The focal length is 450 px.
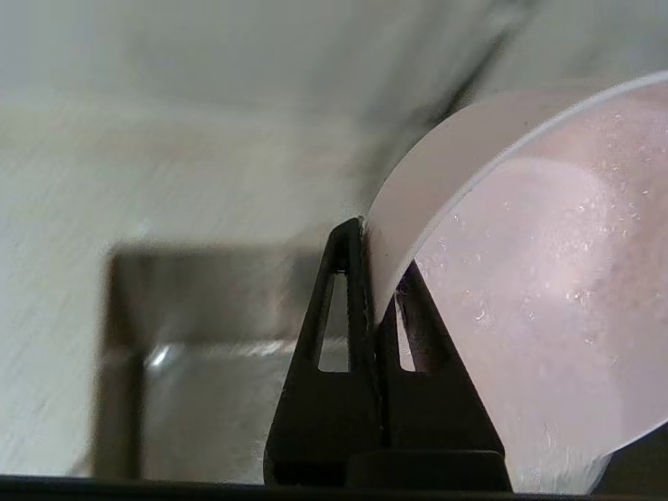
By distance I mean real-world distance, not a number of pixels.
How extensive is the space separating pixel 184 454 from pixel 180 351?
115 millimetres

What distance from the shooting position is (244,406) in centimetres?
52.2

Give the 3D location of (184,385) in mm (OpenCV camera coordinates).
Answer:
(-174, 156, 515)

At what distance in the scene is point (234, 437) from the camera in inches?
19.77

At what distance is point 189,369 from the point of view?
1.724 feet

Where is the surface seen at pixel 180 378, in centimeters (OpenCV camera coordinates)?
(-17.9, 14.9, 51.8)

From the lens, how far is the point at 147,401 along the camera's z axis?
498mm

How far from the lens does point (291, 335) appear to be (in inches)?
22.72

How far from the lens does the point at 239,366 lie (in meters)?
0.545

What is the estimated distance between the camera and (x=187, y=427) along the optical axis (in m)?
0.493

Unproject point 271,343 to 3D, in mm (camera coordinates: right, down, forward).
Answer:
(-80, 117, 569)

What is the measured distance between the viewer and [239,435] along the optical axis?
19.84 inches

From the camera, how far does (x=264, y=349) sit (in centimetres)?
56.3
